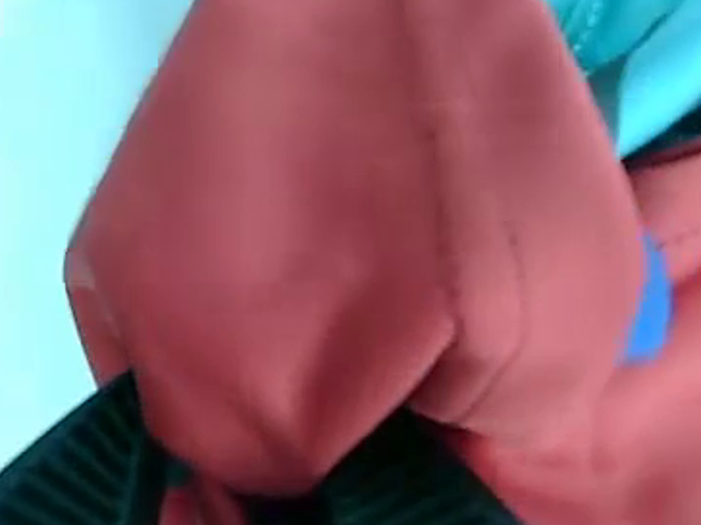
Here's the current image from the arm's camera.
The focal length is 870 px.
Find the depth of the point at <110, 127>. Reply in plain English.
Looking through the camera, the point at <110, 127> is about 241 mm away.
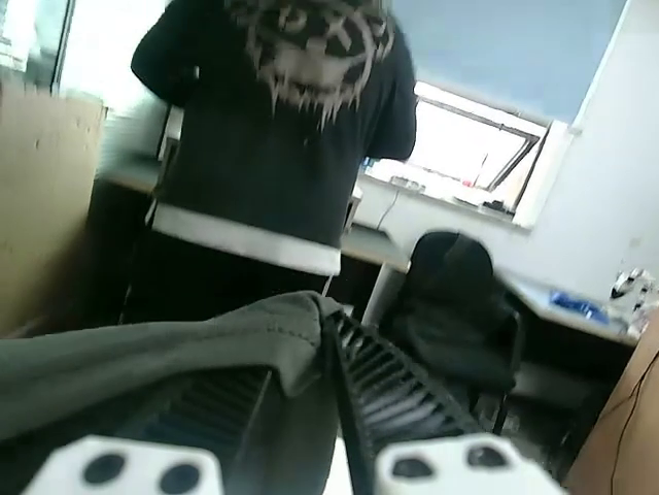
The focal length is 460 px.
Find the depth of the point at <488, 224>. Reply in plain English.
Looking through the camera, the point at <488, 224> is about 2149 mm away.
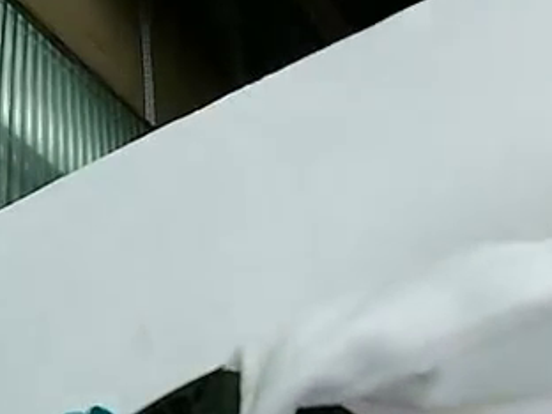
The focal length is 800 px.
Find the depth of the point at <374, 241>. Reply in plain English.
Looking through the camera, the point at <374, 241> is about 460 mm away.
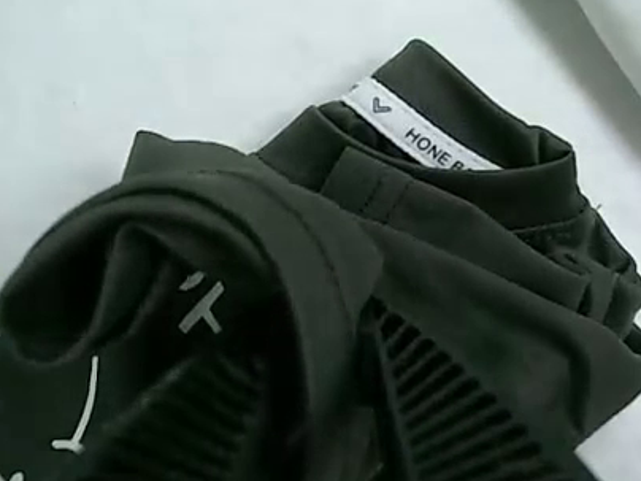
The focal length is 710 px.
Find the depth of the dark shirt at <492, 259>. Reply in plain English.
Looking through the camera, the dark shirt at <492, 259> is about 177 mm away.
